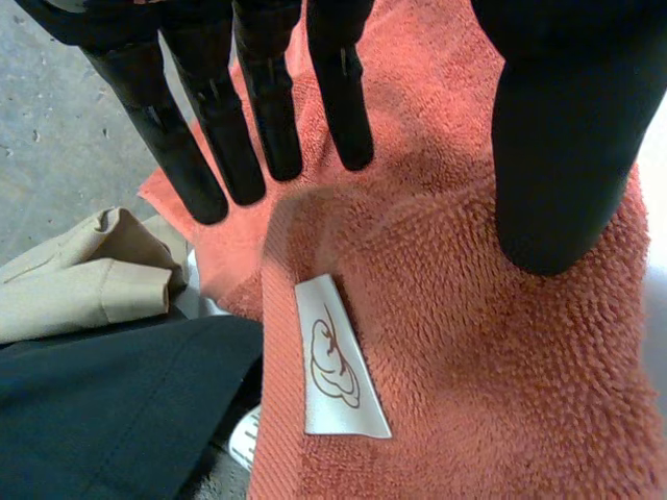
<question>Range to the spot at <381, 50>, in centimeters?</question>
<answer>Approximately 24 cm.</answer>
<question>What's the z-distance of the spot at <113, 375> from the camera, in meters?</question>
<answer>Maybe 0.17 m.</answer>
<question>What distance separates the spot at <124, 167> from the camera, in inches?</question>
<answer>Its depth is about 19 in.</answer>
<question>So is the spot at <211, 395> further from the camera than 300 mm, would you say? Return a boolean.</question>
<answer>false</answer>
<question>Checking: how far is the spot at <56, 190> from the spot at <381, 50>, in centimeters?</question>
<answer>Roughly 40 cm in a straight line.</answer>
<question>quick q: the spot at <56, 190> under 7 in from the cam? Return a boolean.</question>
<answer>false</answer>
